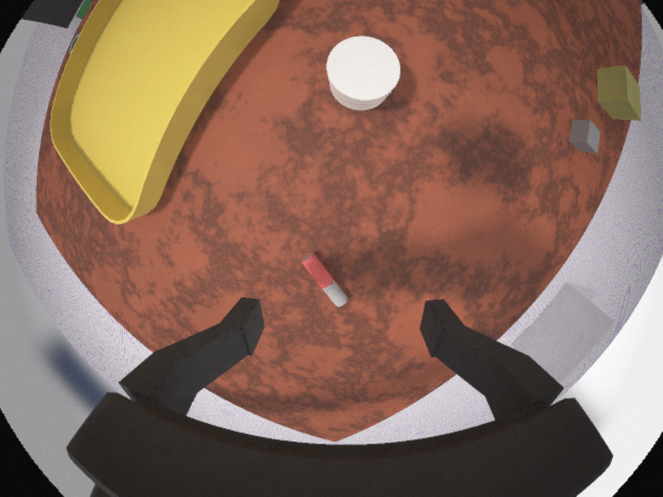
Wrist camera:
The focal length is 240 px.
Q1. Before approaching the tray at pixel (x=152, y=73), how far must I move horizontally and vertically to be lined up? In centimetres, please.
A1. left: 15.0 cm, then up: 16.0 cm

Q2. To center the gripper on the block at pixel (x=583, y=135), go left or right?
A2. right

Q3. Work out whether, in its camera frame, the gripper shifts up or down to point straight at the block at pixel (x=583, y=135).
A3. up

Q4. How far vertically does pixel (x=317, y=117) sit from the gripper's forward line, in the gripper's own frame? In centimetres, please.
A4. up: 10.3 cm

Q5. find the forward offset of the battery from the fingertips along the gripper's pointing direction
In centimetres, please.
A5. 4.8 cm

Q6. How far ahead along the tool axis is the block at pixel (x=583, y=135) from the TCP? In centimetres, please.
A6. 3.7 cm

